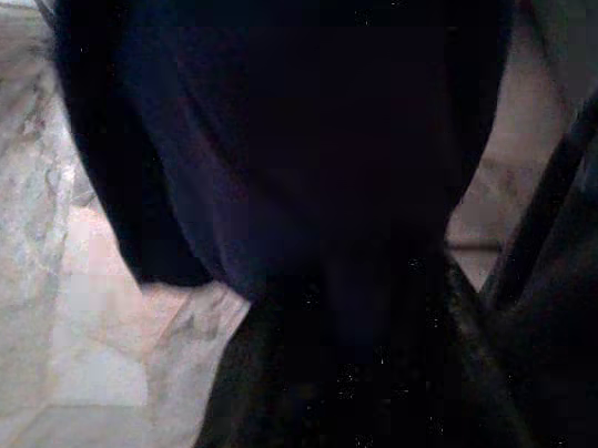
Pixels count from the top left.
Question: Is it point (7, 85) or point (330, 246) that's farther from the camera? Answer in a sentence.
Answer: Checking point (7, 85) against point (330, 246), the farther from the camera turns out to be point (7, 85).

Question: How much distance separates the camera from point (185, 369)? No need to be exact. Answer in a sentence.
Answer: The depth of point (185, 369) is 727 millimeters.

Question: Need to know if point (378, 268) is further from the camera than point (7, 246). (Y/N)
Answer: N.

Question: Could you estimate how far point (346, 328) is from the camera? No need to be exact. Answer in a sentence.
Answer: From where the picture was taken, point (346, 328) is about 65 millimeters away.

